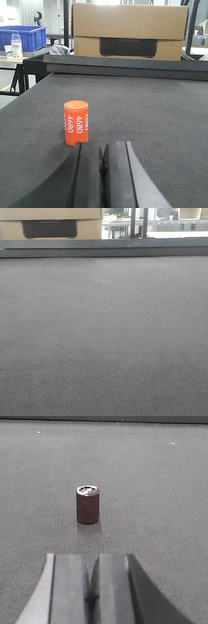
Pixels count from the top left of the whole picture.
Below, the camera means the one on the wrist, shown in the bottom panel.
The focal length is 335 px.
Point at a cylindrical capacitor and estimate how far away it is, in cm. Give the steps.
Pixel: (87, 505)
Edge pixels: (87, 485), (87, 524)
Apparent size = 524 - 485 = 39 px
Real size ~ 5.1 cm
Distance from the camera = focal length * real size / apparent size = 335 * 5.1 / 39 = 43.8 cm
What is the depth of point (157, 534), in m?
0.423
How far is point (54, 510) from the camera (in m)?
0.463
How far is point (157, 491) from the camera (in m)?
0.533
